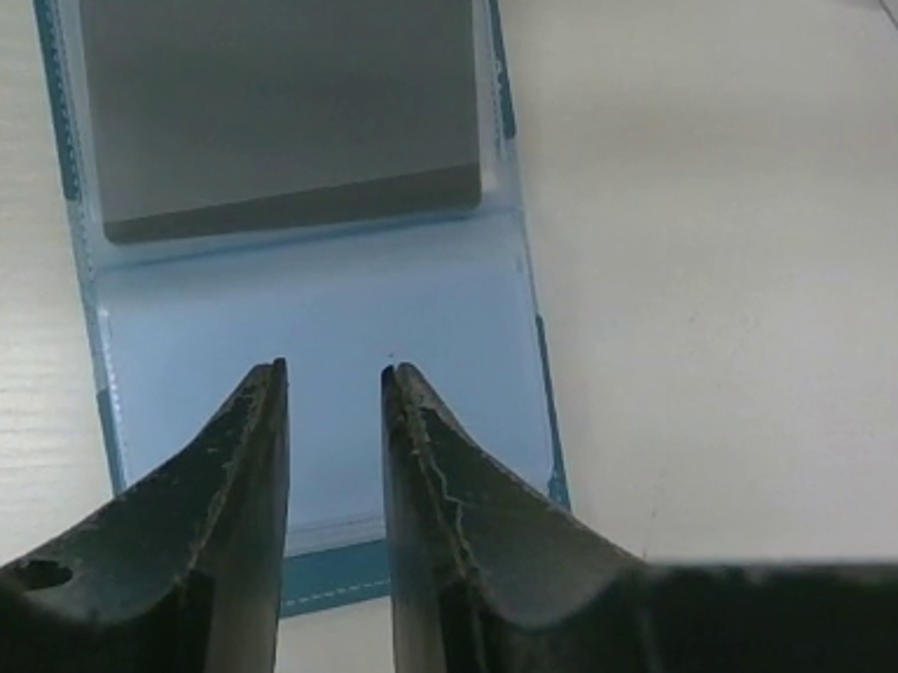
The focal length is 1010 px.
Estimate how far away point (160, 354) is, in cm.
21.7
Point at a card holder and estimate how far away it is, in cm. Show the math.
Location: (270, 40)
Opposite edges: (81, 285), (521, 222)
Size in the image = √((521 - 81)² + (285 - 222)²) = 444 px
True size ≈ 10.0 cm
Depth = focal length · true size / size in the image = 1010 · 10.0 / 444 = 22.7 cm
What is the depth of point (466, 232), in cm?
23.1
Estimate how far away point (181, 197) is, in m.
0.218
